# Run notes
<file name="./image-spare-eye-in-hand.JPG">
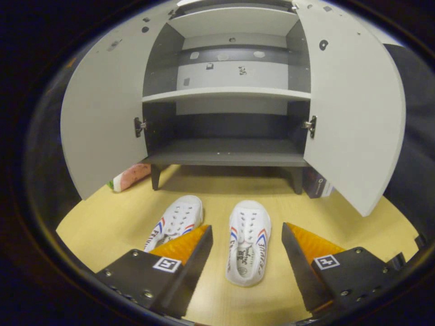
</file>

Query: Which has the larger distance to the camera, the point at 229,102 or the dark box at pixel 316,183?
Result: the point at 229,102
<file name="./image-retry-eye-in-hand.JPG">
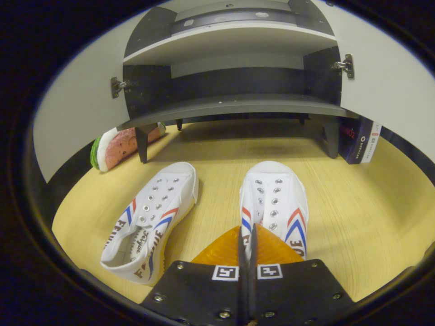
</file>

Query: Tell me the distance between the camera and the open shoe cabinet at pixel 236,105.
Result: around 21.6 centimeters
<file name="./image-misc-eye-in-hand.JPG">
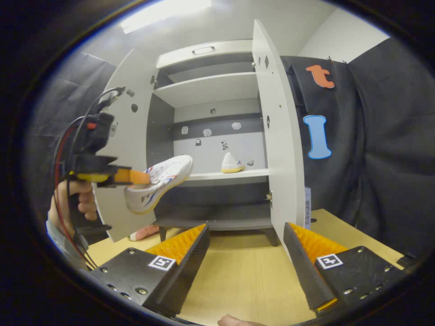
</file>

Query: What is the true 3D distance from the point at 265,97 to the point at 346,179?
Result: around 84.6 centimeters
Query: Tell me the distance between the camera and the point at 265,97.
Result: around 37.2 centimeters
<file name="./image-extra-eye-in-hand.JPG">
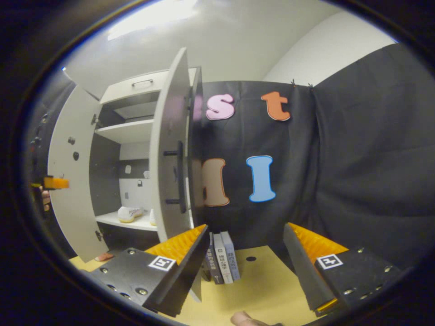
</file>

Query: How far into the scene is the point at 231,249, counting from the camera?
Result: around 46.2 centimeters
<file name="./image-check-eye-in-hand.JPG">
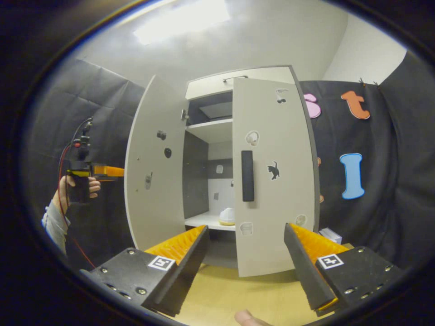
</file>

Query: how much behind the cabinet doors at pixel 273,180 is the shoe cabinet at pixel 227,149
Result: around 41.5 centimeters
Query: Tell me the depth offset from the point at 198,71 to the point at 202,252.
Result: around -164.2 centimeters
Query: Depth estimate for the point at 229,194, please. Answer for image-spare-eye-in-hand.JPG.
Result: around 40.6 centimeters
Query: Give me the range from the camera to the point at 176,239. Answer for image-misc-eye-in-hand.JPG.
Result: around 11.1 centimeters
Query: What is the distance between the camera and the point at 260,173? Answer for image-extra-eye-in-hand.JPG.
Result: around 84.0 centimeters
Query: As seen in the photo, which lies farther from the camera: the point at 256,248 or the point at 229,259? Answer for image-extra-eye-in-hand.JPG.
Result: the point at 256,248
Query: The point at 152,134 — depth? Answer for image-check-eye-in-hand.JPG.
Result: around 41.3 centimeters
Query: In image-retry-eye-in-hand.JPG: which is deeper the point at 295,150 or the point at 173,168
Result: the point at 295,150
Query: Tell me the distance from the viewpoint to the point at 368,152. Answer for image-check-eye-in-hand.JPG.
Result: around 52.1 centimeters
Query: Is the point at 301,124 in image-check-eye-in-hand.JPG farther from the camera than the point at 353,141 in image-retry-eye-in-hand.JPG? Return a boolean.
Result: true
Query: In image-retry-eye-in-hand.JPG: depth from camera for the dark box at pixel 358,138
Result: around 17.6 centimeters
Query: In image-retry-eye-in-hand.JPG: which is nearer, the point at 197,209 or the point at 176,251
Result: the point at 176,251
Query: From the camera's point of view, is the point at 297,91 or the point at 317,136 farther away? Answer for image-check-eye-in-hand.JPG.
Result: the point at 317,136
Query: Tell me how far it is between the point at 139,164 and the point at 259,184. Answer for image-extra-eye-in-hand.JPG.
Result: around 71.9 centimeters
